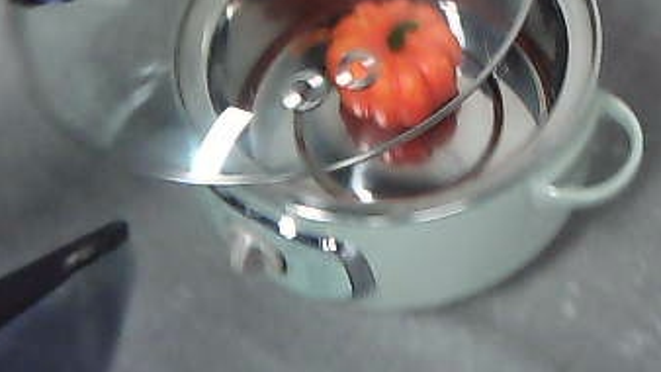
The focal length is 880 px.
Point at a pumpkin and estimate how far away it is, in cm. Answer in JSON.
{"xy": [392, 63], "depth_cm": 50.7}
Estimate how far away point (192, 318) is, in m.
0.534
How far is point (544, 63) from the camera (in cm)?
53.3
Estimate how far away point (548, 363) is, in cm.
51.3
